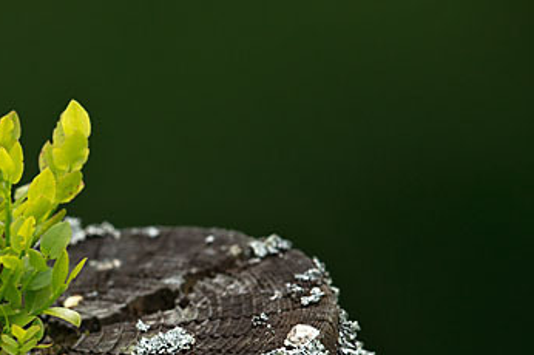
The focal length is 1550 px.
From the lens, the lichen patch at (164,344) is about 44 centimetres away.
Seen from the camera, the point at (301,272) lies at a depth of 47 centimetres.
The photo places the point at (247,252) at a depth of 50 centimetres.
Straight-line distance, the point at (122,337) to the point at (247,252): 7 centimetres.
The camera sees the point at (209,270) at a depth of 49 centimetres.
The range from the camera to the point at (122,337) is 45 centimetres.
Measured in 3D, the distance from the lichen patch at (164,344) to the point at (301,272) is 6 centimetres.
